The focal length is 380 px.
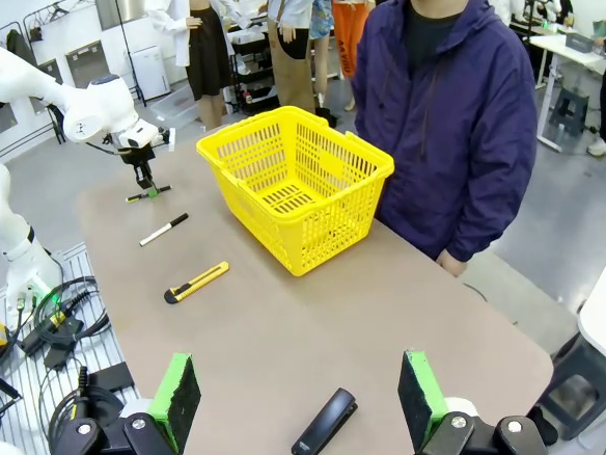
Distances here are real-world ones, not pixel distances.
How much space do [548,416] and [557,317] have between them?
0.57 m

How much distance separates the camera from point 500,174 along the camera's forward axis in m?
0.63

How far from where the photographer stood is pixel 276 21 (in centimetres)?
197.8

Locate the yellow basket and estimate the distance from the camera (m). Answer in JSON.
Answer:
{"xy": [295, 183], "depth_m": 0.940}

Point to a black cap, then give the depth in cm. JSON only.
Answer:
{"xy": [181, 219], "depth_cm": 87.4}

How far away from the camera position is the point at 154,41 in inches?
146.27

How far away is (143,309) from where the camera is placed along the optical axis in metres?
0.69

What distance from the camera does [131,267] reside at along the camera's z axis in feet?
2.55

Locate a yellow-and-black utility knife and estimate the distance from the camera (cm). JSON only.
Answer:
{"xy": [197, 283], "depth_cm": 71.6}

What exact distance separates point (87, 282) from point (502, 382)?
103.3 cm

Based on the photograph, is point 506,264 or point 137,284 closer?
point 137,284

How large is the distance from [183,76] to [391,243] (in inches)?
159.73

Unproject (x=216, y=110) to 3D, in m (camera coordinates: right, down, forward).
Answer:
(-0.611, -0.835, 2.551)

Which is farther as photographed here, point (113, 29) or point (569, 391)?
point (113, 29)

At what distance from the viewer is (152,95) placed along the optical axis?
12.793ft

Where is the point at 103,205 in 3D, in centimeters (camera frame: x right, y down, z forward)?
(-56.4, -6.8, 96.4)

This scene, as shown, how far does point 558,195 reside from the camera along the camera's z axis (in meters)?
2.28

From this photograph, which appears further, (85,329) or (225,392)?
(85,329)

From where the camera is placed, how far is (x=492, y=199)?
0.67 m

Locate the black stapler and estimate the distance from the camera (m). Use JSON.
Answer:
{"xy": [325, 424], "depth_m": 0.465}

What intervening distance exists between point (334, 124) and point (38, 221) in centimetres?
255.8
